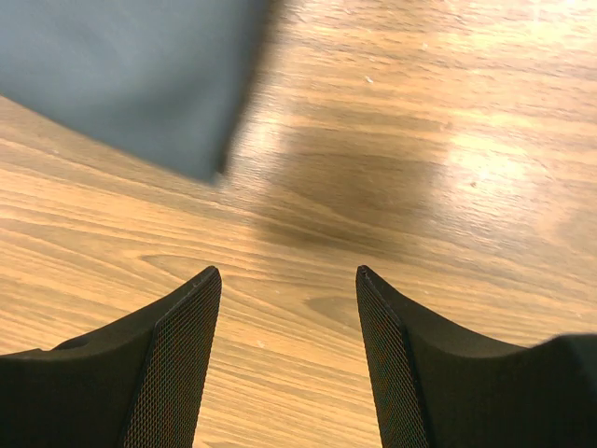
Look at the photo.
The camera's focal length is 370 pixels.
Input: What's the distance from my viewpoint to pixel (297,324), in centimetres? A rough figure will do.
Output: 19 centimetres.
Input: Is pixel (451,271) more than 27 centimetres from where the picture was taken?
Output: Nope.
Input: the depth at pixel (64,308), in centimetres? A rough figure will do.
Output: 23 centimetres.
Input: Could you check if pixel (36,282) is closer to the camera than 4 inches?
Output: Nope.
